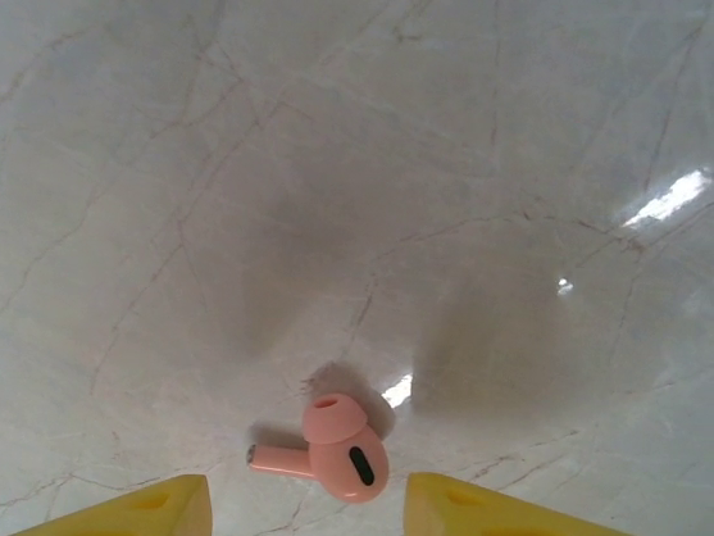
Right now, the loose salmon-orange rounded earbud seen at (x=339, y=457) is 12 mm from the gripper tips.
